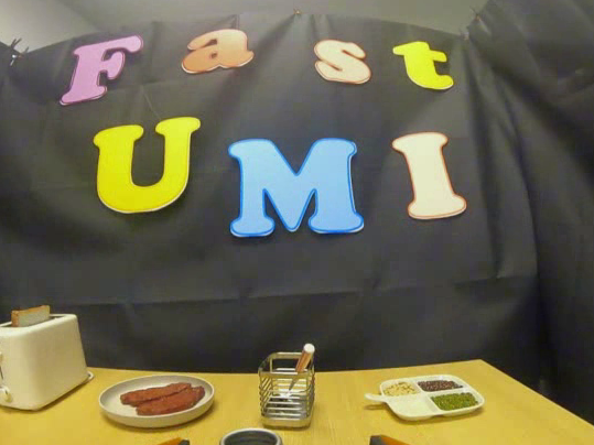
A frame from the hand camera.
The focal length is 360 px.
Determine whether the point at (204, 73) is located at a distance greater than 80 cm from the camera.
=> Yes
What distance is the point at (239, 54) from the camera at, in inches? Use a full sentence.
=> In camera coordinates, the point at (239, 54) has a depth of 41.2 in.
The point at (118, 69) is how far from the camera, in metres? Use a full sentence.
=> From the lens, the point at (118, 69) is about 1.054 m away.
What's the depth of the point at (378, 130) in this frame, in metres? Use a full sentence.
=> The estimated depth of the point at (378, 130) from the camera is 0.954 m.
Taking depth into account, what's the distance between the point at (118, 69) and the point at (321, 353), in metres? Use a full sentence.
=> The estimated distance from the point at (321, 353) to the point at (118, 69) is 1.230 m.
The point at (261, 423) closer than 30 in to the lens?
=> Yes
